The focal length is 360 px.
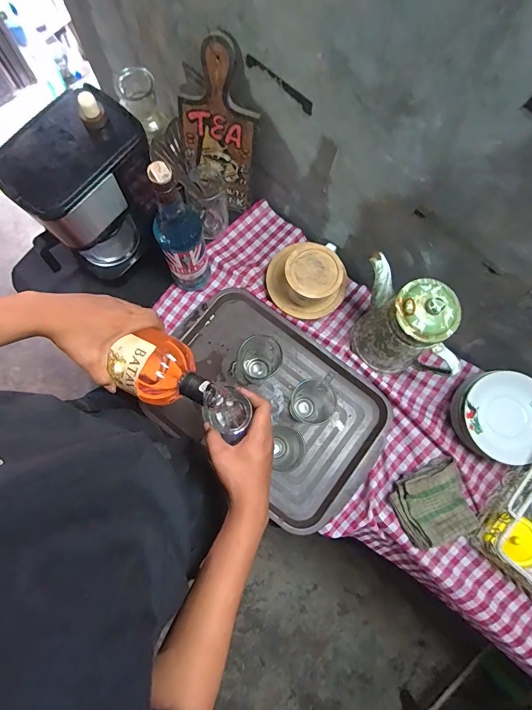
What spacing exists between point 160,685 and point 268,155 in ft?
2.471

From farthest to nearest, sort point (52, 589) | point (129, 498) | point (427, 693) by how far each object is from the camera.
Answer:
1. point (427, 693)
2. point (129, 498)
3. point (52, 589)

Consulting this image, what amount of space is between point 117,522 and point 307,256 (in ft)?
1.659

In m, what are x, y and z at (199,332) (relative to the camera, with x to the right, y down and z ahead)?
(-0.132, -0.045, 0.713)

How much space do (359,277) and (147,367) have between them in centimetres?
48.5

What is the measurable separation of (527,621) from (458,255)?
593mm

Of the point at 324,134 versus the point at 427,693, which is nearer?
the point at 324,134

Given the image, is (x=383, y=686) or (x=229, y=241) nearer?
(x=229, y=241)

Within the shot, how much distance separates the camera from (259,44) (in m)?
0.504

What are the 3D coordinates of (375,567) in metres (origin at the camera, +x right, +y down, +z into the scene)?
(0.386, 0.755, 1.289)

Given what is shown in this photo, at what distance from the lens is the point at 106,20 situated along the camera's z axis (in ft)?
2.328

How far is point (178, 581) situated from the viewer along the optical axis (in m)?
0.378

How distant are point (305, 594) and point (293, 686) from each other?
0.313 m

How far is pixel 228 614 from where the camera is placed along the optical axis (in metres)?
0.385

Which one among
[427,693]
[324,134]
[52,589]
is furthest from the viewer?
[427,693]

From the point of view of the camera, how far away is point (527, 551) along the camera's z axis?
58.6 cm

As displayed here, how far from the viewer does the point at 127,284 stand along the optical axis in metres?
0.734

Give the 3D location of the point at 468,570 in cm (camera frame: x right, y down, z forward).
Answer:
(33.8, 36.0, 61.1)

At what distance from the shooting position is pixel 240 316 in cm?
71.8

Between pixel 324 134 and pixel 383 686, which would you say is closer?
pixel 324 134

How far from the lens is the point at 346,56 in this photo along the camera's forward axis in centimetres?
43.2

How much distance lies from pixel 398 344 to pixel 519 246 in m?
0.199

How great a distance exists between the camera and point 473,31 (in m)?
0.335
